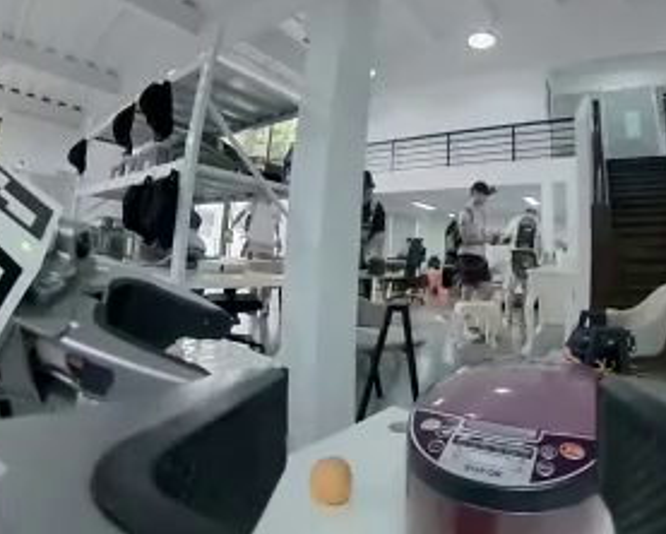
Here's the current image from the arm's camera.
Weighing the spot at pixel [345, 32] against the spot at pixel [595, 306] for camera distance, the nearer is the spot at pixel [345, 32].
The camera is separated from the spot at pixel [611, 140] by 14.5ft.
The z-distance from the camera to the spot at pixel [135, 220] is 4.6ft.
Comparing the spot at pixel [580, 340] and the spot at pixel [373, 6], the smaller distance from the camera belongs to the spot at pixel [580, 340].
